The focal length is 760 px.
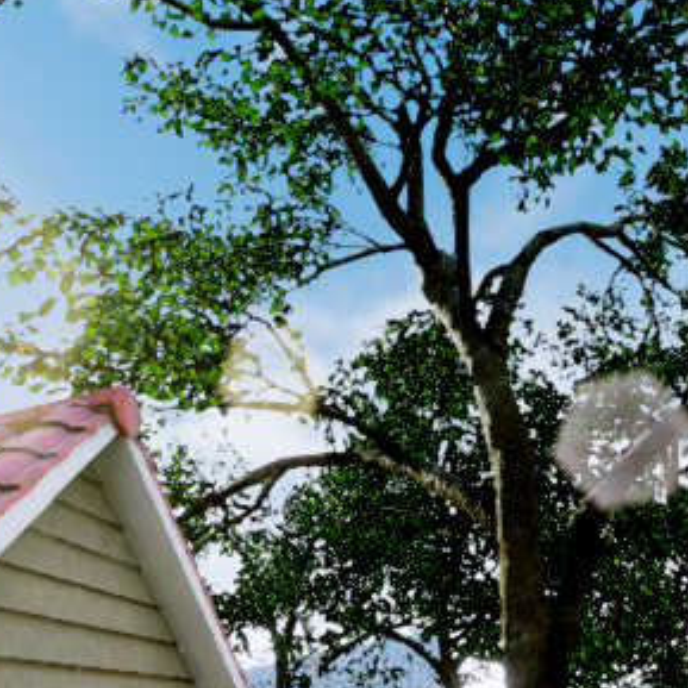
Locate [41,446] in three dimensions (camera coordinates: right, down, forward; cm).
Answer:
(-172, 62, 463)

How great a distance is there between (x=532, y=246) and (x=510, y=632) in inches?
180

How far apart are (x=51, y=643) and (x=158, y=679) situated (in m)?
1.32

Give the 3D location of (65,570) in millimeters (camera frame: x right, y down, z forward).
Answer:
(-1687, 1421, 4830)

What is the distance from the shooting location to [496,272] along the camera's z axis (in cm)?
888

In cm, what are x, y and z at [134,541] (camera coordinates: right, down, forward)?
(-149, 147, 568)

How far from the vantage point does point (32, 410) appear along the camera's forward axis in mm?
5471

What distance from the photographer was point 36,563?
458 cm

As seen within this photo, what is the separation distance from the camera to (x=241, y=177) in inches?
454

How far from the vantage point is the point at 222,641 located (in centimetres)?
605

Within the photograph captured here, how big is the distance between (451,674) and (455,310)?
58.9ft

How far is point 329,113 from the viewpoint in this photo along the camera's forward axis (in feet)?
28.8

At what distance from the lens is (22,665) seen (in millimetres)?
4225

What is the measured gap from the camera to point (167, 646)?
5.82 metres

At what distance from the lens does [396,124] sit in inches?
375

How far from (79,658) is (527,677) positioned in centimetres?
321
